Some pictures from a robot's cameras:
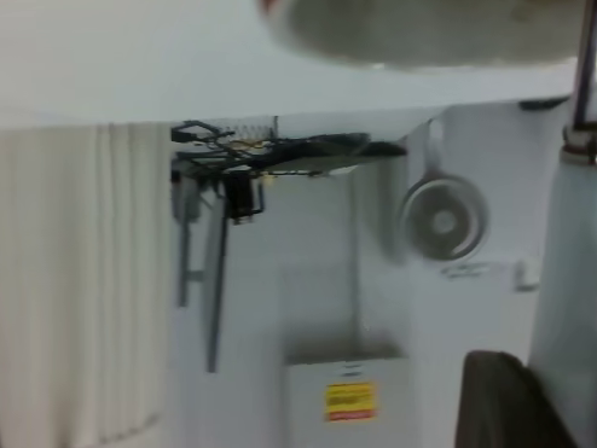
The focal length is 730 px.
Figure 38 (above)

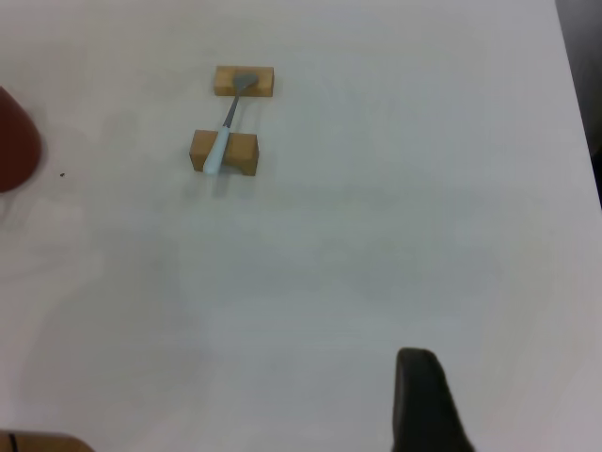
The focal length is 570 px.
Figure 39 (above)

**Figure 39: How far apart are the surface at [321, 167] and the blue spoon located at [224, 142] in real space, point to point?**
approx. 111 millimeters

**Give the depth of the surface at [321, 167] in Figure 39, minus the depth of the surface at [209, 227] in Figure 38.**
-278 millimeters

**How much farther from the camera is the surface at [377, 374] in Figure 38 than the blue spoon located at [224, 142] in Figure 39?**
503 millimeters

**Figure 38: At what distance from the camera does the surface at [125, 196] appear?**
approx. 536 millimeters

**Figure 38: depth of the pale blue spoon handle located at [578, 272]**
approx. 120 millimeters

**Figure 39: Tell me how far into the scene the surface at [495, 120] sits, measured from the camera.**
approx. 634 millimeters

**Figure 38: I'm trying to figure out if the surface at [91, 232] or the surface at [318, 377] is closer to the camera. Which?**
the surface at [91, 232]

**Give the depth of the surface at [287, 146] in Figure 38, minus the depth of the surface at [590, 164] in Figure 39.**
228 millimeters

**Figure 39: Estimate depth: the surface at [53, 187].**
approx. 593 millimeters

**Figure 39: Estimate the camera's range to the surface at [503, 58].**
approx. 678 millimeters

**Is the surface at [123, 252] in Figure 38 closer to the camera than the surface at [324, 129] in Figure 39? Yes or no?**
yes

